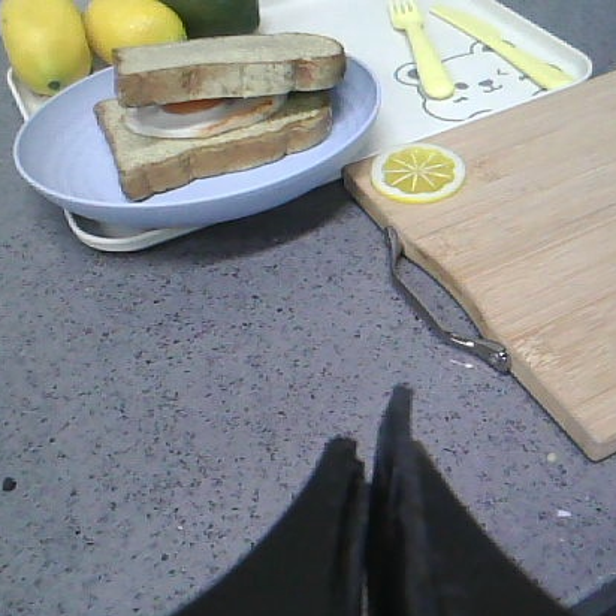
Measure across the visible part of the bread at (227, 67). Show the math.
Real span ≈ 13.3 cm
Endpoints: (116, 76), (344, 58)
Span in the image = √((344 − 116)² + (76 − 58)²) = 229 px
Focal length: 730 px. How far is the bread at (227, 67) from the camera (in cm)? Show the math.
Depth = focal length × real span ÷ span in the image = 730 × 13.3 ÷ 229 = 42.4 cm
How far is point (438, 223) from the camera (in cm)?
41.1
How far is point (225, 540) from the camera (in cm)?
30.1
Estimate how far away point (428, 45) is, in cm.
56.7
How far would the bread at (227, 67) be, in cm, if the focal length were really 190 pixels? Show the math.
Depth = focal length × real span ÷ span in the image = 190 × 13.3 ÷ 229 = 11.0 cm
